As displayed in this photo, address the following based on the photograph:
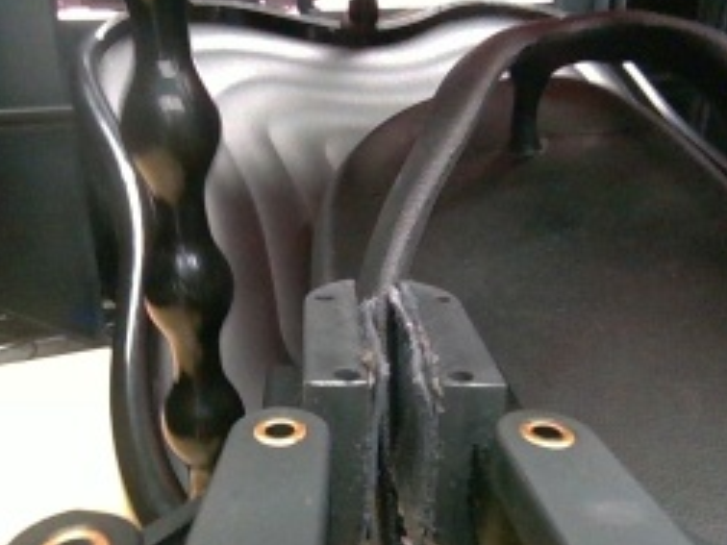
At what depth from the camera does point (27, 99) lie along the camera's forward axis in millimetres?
1384

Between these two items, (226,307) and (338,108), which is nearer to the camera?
(226,307)

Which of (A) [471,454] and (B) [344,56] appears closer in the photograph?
(A) [471,454]

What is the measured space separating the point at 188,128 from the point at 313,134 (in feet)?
0.572

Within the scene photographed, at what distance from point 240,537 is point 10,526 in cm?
30.2

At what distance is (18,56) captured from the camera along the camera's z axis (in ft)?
4.449

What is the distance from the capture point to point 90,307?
5.073 feet

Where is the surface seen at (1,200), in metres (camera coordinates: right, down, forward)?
(-0.938, -0.188, 1.555)

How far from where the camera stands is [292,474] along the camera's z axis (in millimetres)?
64

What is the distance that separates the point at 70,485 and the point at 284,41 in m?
0.254

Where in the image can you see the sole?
(627, 286)

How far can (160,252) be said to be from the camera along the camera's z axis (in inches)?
4.04

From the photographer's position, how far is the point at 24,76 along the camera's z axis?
1.370 m

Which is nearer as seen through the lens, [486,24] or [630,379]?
[630,379]

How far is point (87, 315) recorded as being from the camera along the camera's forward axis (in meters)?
1.559

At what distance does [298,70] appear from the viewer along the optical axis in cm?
30.0

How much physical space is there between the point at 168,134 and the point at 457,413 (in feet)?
0.203

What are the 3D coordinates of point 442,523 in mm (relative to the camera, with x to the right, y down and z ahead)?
(10, 31, 76)
